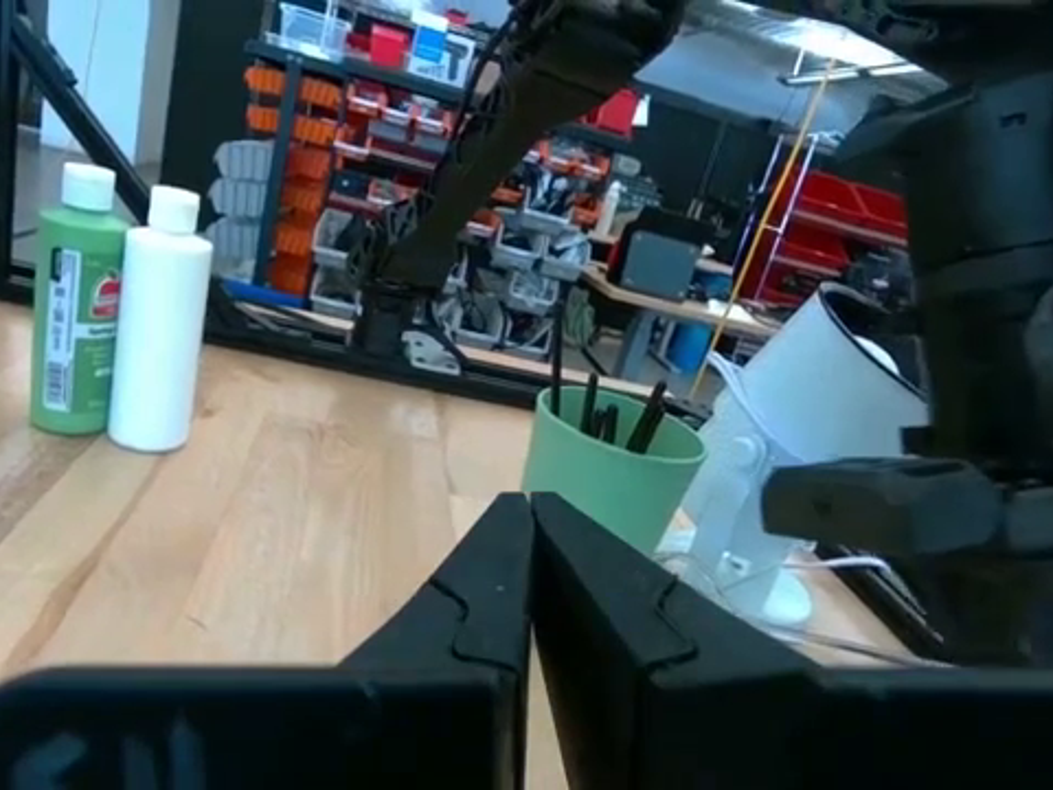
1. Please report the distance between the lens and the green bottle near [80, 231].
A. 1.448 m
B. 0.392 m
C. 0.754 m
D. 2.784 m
B
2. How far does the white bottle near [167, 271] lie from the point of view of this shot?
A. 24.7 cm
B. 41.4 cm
B
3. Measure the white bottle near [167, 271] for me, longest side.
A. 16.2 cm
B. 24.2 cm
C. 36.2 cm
A
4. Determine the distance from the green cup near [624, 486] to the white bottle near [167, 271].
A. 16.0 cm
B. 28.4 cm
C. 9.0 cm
B
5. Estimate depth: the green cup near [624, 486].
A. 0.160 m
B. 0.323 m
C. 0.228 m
B
